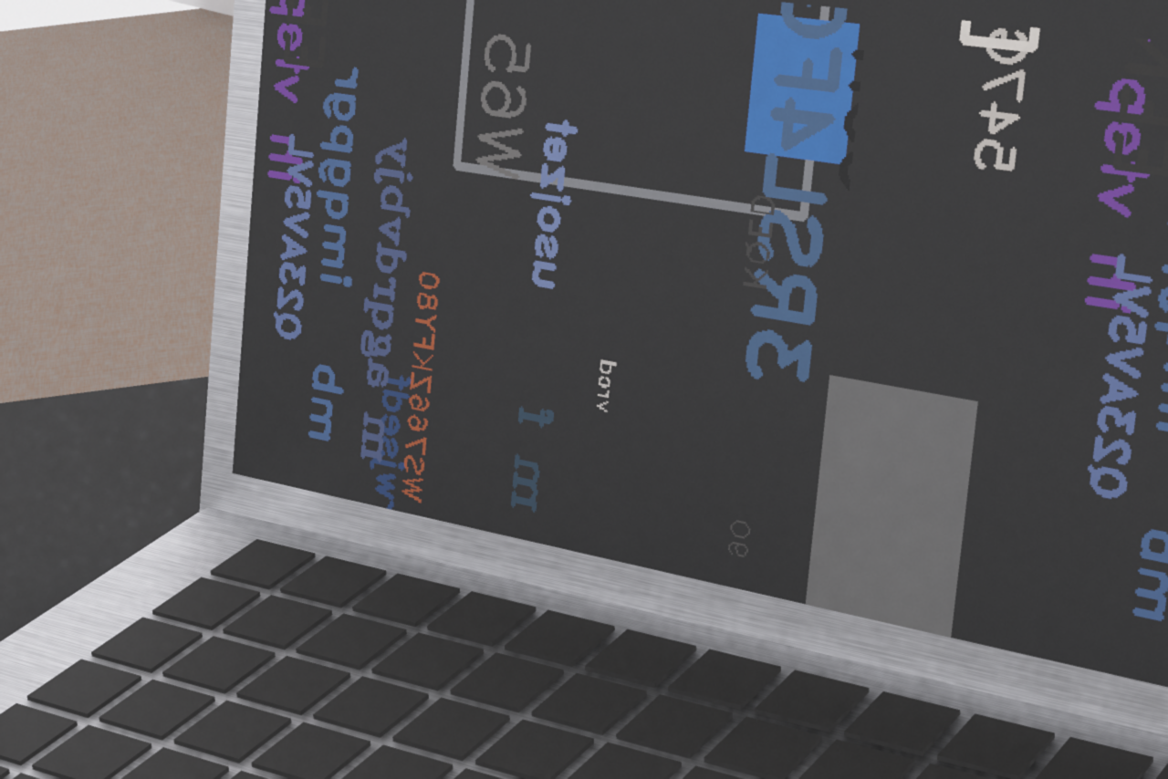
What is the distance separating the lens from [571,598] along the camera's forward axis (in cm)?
56.5

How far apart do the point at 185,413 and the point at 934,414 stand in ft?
0.795

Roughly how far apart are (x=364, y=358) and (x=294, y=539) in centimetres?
4.4

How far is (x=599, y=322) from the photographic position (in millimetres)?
557

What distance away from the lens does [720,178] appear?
539mm

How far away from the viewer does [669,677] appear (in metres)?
0.533

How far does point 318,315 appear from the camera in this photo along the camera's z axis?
23.41 inches

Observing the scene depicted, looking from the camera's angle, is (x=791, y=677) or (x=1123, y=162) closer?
(x=1123, y=162)

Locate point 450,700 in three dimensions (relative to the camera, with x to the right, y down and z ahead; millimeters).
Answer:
(-26, 60, 530)

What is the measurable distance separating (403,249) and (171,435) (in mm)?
127

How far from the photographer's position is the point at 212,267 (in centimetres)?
335.0

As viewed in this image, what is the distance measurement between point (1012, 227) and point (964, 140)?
0.019m

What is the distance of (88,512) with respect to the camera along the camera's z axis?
2.122 ft

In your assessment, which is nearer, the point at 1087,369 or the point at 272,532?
the point at 1087,369

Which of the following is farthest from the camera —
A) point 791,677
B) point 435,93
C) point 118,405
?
point 118,405

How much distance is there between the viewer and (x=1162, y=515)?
49.6 centimetres

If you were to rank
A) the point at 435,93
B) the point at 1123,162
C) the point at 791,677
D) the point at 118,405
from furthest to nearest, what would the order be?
the point at 118,405, the point at 435,93, the point at 791,677, the point at 1123,162

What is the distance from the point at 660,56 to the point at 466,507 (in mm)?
105

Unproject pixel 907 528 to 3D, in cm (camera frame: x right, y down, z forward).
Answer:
(6.2, 2.7, 52.4)

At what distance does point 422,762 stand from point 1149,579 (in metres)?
0.137

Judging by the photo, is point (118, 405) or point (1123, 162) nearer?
point (1123, 162)

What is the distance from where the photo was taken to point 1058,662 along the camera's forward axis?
1.674 ft

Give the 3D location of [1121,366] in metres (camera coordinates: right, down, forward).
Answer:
(0.098, -0.004, 0.498)
